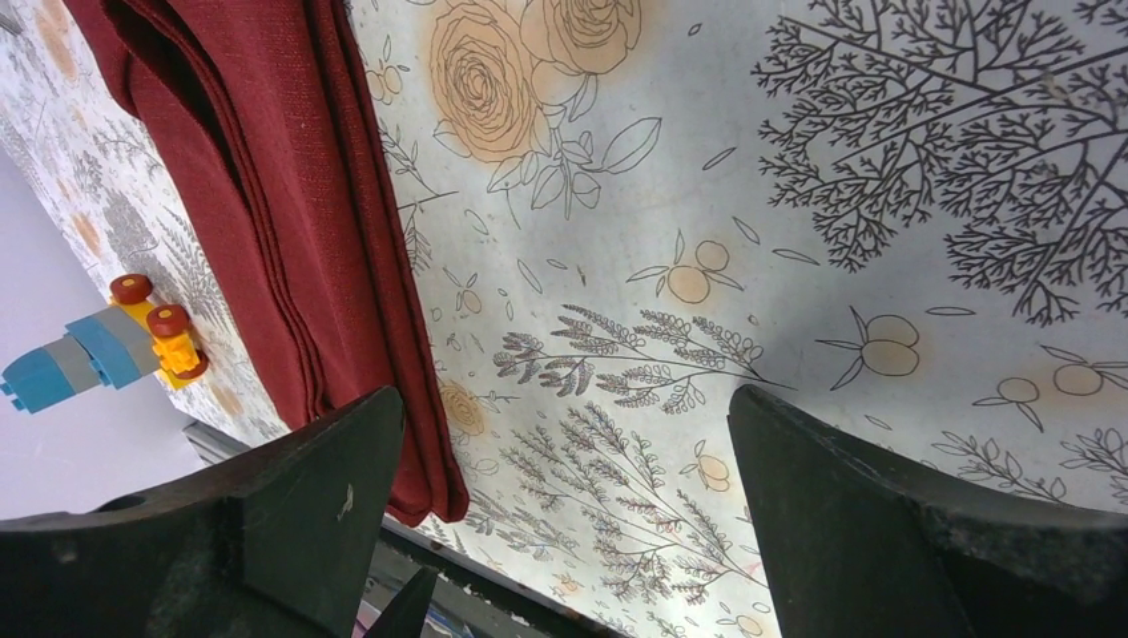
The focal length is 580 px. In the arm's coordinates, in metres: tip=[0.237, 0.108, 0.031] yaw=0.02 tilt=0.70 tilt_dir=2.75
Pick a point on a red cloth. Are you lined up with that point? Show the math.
Red cloth: pixel (237, 72)
Going straight down, the gripper lands at: (627, 343)
Gap right in the picture ≈ -0.165 m
Gap up in the picture ≈ 0.058 m
Picture right, in the arm's axes = (cos(yaw), sin(yaw)) = (cos(0.02), sin(0.02)) = (1.000, 0.020)
Picture up, in the arm's axes = (-sin(yaw), cos(yaw)) = (-0.020, 1.000)
Move = gap right × picture right + gap up × picture up = -0.165 × (1.000, 0.020) + 0.058 × (-0.020, 1.000) = (-0.166, 0.055) m
Goal = tip + move = (0.237, 0.108) + (-0.166, 0.055) = (0.071, 0.163) m
Distance to move = √((-0.166)² + 0.055²) = 0.175 m
Lined up (within 0.02 m)? 0.175 ≥ 0.02, so no
